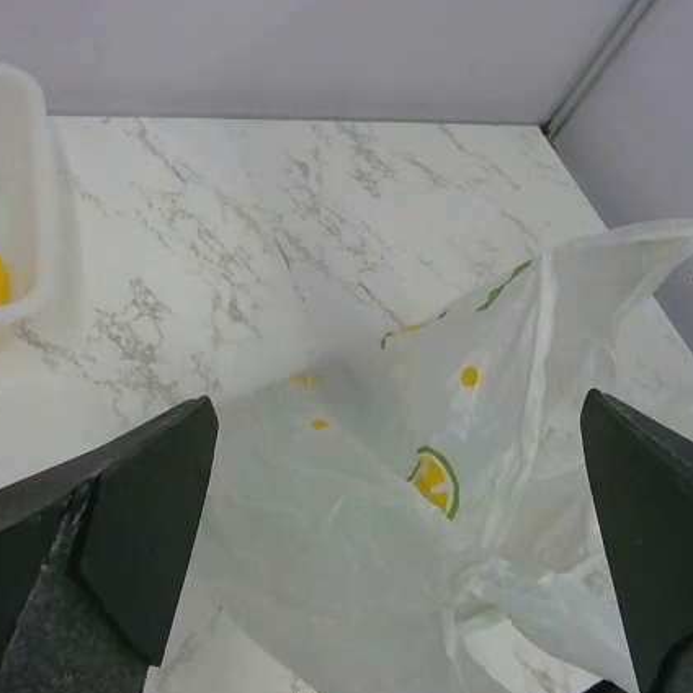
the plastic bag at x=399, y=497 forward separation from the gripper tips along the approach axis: 7.2 centimetres
